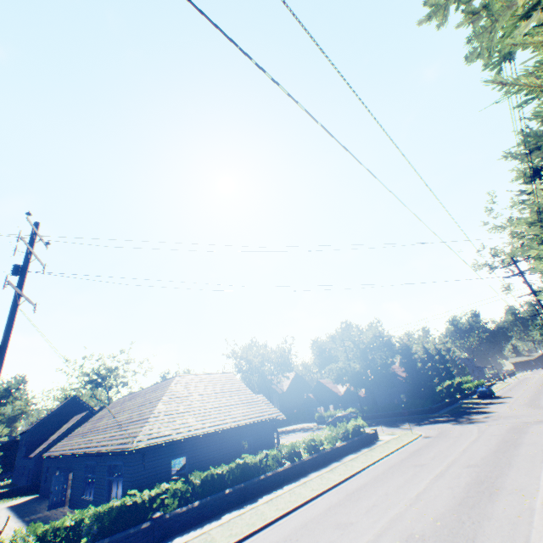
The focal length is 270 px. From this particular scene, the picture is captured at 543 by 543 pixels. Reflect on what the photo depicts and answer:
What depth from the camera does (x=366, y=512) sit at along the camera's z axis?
1071 centimetres

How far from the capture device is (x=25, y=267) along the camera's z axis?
9.77 meters

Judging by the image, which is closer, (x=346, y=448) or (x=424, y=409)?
(x=346, y=448)

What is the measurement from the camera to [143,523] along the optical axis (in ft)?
36.7

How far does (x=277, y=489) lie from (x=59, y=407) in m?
46.3

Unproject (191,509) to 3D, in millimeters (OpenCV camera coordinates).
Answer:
(-3680, 10923, 12461)

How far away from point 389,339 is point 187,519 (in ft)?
132

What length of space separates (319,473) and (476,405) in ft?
101

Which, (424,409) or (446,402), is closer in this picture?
(424,409)

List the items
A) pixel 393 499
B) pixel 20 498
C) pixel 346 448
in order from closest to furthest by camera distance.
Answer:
1. pixel 393 499
2. pixel 346 448
3. pixel 20 498

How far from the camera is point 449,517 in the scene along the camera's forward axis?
922cm

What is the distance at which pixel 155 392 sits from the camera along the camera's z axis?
873 inches

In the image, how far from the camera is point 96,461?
59.2 ft

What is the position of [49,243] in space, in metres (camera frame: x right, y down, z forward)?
(-9.34, -1.16, 11.43)

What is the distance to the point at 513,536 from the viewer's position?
7.60 meters

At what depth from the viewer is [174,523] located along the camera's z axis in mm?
11820

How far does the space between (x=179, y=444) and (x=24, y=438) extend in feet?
155

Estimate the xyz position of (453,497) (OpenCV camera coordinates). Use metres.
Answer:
(7.11, 8.83, 10.60)

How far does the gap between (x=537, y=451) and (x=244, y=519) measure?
15244mm

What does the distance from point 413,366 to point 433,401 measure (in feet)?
17.2

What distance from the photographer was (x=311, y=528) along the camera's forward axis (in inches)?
401

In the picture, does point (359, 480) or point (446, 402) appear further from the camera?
point (446, 402)

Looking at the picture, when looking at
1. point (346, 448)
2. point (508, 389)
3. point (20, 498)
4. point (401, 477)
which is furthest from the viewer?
point (508, 389)
